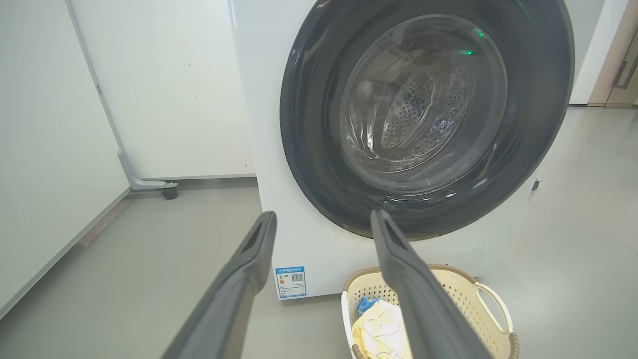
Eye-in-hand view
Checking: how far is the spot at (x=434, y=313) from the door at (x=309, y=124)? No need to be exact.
0.36 meters
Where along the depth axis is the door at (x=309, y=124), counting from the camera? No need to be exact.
0.39 meters
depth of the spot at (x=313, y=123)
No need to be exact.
0.39 meters
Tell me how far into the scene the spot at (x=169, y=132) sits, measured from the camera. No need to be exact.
1.01 meters
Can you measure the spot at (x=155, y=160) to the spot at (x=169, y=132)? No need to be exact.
0.16 meters
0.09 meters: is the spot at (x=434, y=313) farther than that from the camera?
no
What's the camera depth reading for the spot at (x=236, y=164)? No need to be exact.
1.12 meters
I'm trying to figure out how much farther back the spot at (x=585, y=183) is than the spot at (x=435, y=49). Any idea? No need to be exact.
0.78 meters
